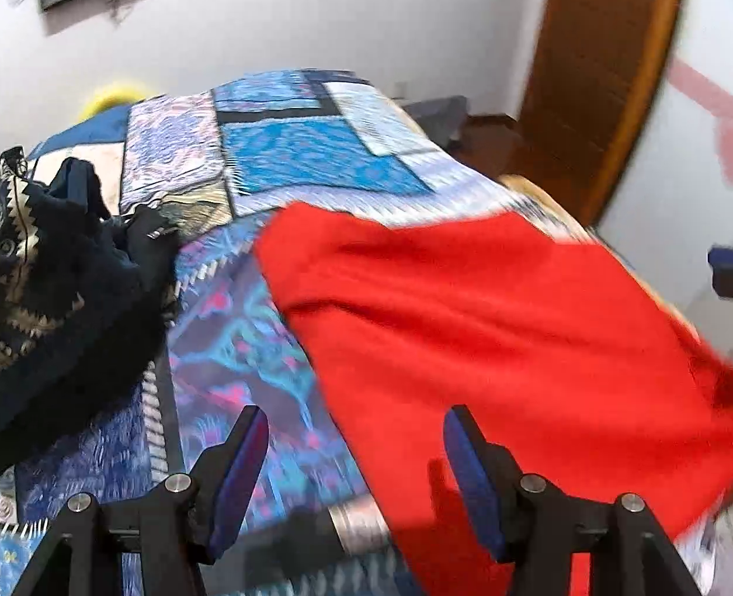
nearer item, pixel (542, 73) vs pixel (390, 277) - Pixel (390, 277).
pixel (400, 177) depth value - 0.481 metres.
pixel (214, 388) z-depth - 0.226 metres.
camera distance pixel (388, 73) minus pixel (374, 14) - 0.258 metres.
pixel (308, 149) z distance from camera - 0.499 metres.
